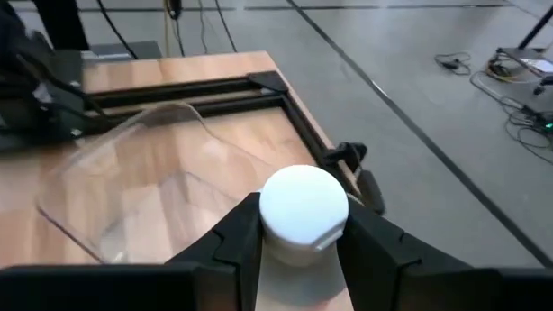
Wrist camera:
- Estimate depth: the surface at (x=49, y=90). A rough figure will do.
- about 39cm
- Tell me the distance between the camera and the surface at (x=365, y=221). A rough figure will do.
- about 8cm
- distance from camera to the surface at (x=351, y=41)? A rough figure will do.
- about 278cm
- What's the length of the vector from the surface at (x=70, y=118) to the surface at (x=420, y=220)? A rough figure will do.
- about 154cm
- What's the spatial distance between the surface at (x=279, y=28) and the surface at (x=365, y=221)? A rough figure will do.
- about 289cm
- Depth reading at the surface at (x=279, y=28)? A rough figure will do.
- about 271cm
